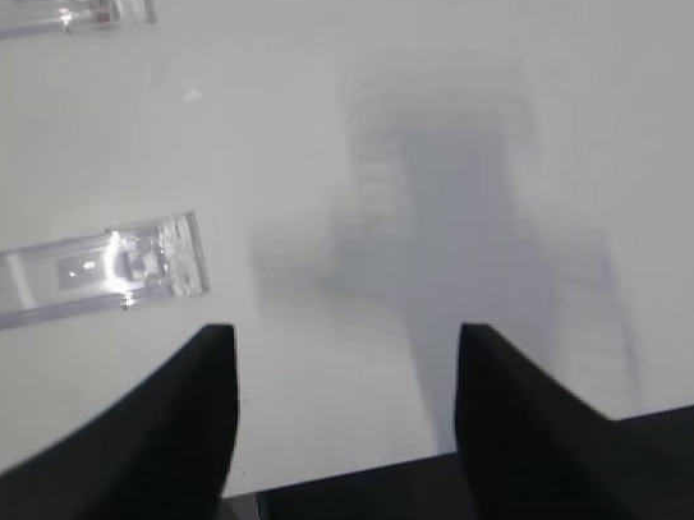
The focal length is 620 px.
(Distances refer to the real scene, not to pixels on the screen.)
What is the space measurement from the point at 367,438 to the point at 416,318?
6.1 centimetres

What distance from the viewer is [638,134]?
303 millimetres

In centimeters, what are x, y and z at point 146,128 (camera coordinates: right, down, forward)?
(-9.0, -5.9, 27.8)

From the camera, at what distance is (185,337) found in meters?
0.29

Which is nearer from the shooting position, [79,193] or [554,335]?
[79,193]

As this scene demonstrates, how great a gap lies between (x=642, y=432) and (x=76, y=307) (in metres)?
0.28

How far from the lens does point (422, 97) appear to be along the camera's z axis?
0.29 m

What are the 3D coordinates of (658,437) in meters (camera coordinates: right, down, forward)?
(0.160, 0.091, 0.326)

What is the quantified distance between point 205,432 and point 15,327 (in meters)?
0.22

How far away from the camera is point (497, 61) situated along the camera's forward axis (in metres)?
0.29

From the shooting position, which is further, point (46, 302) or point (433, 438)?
point (433, 438)

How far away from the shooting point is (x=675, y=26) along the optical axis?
0.30 meters

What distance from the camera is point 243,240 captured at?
287 millimetres

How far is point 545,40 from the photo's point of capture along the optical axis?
293 mm

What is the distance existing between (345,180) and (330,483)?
14.9 centimetres

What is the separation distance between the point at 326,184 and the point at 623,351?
168 mm

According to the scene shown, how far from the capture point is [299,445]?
29.7 cm

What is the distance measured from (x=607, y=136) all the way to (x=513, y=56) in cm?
6.0

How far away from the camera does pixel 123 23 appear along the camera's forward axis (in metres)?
0.27

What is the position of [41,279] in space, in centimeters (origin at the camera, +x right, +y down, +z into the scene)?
(-13.5, 0.8, 27.9)
